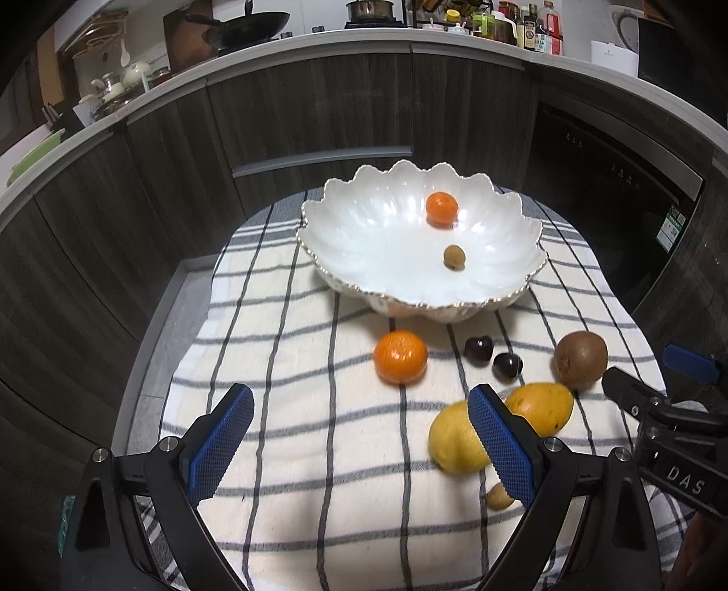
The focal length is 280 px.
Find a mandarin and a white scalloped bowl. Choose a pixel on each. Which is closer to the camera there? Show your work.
Mandarin: at (400, 352), depth ≈ 22.5 cm
White scalloped bowl: at (370, 241), depth ≈ 36.3 cm
Comparison: 22.5 < 36.3
Answer: mandarin
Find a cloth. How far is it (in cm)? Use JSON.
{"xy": [332, 495], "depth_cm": 18.1}
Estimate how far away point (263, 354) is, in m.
0.27
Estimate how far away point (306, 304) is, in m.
0.31
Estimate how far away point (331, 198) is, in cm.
35.3
